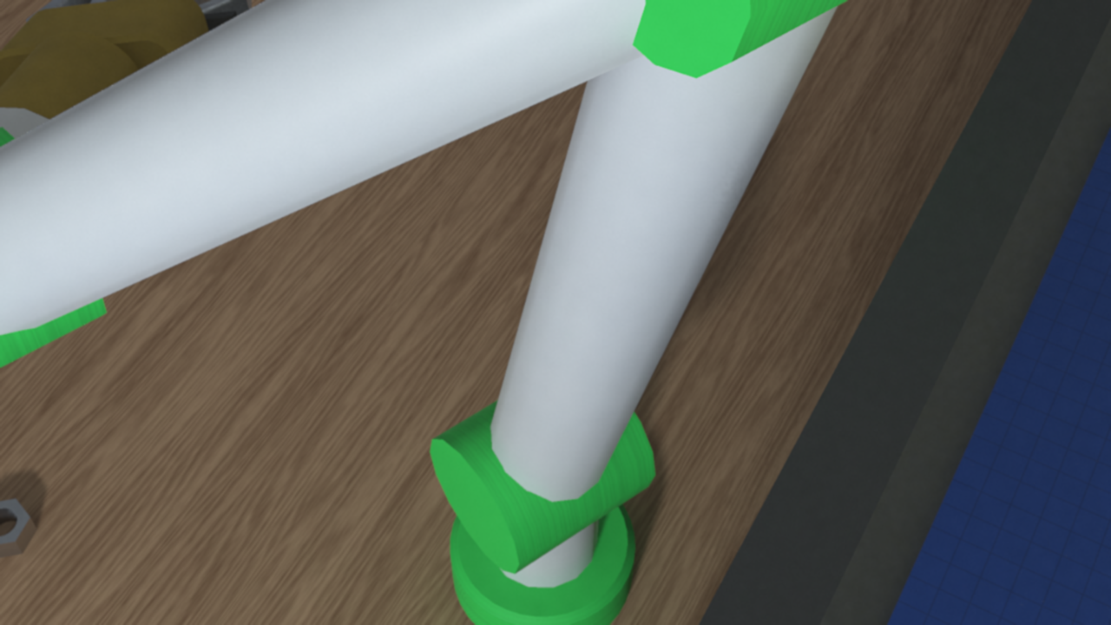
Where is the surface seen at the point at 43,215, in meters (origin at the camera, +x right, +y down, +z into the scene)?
(-0.144, -0.027, 0.412)

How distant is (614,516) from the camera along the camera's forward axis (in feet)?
2.40

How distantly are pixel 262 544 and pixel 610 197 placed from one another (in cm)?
41.3

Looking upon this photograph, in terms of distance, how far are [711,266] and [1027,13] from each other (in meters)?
0.50

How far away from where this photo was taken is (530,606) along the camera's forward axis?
70.1 centimetres

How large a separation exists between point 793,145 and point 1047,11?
0.56m

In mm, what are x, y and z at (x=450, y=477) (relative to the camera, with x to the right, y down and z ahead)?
(-47, 75, 661)

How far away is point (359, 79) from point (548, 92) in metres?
0.05

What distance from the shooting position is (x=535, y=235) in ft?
2.92

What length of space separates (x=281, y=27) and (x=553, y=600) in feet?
1.32

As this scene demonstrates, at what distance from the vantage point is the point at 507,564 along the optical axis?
2.142 ft

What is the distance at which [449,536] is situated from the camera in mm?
763

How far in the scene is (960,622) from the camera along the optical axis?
1.47 meters

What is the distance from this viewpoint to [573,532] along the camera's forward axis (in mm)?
655

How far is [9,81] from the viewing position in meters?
0.55

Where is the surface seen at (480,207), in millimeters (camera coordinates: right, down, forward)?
(-46, -65, 902)

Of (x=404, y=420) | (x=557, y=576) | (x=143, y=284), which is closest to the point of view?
(x=557, y=576)

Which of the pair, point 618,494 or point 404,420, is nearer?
point 618,494

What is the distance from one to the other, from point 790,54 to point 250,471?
1.679 ft

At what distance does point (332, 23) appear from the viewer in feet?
1.17

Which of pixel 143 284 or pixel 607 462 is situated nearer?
pixel 607 462

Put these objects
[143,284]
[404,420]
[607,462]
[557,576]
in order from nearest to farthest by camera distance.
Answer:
[607,462] < [557,576] < [404,420] < [143,284]
